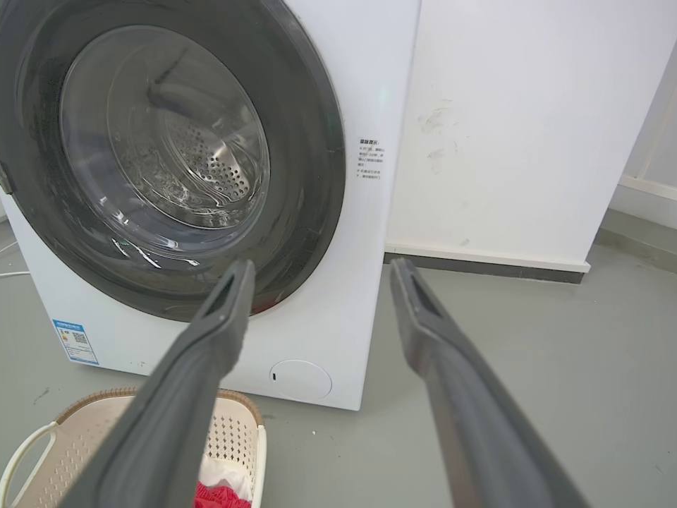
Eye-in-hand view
Q1. please estimate depth for the door located at (304,141)
(a) 4.7 centimeters
(b) 38.4 centimeters
(c) 9.5 centimeters
(d) 19.1 centimeters
A1. b

Q2. What's the camera-distance offset of the surface at (9,256) beyond the surface at (306,375)?
(a) 15.5 centimeters
(b) 31.9 centimeters
(c) 45.7 centimeters
(d) 22.2 centimeters
A2. c

Q3. what is distance of the surface at (401,245) to the camera
(a) 112.7 centimeters
(b) 199.0 centimeters
A3. a

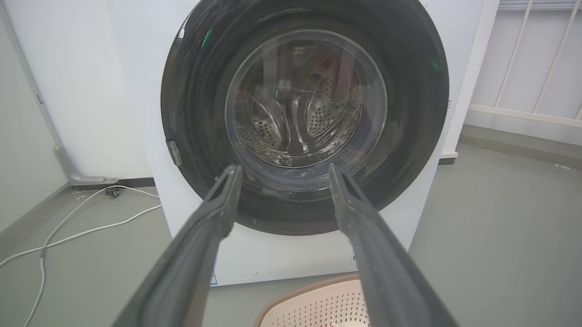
Q4. please estimate depth for the cream perforated basket located at (300,299)
(a) 11.6 centimeters
(b) 5.8 centimeters
(c) 23.3 centimeters
(d) 46.7 centimeters
A4. d

Q5. what is distance of the white washing machine located at (282,259) to the camera
(a) 111.5 centimeters
(b) 57.3 centimeters
(c) 216.8 centimeters
(d) 29.4 centimeters
A5. b

